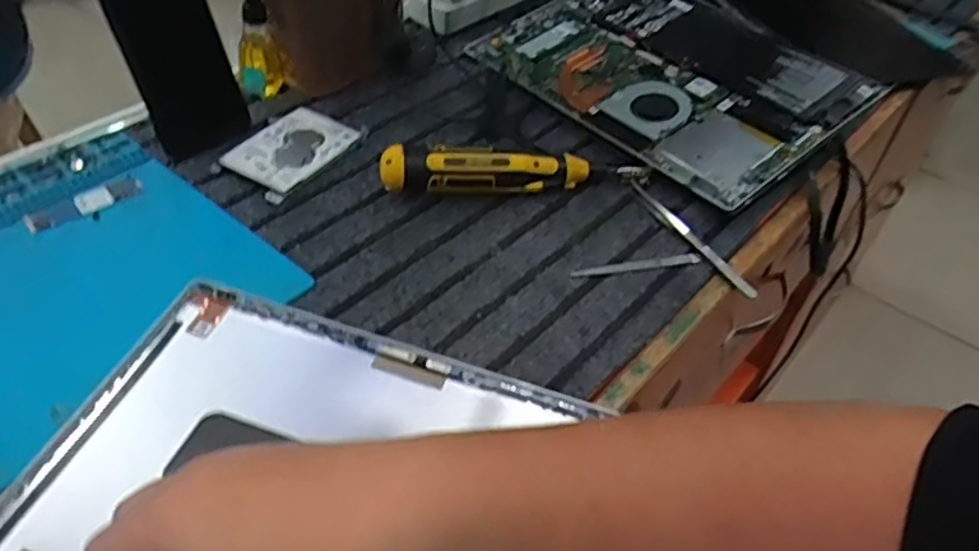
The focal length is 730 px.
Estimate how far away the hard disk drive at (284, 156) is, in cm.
57.2
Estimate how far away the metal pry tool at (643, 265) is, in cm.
52.6
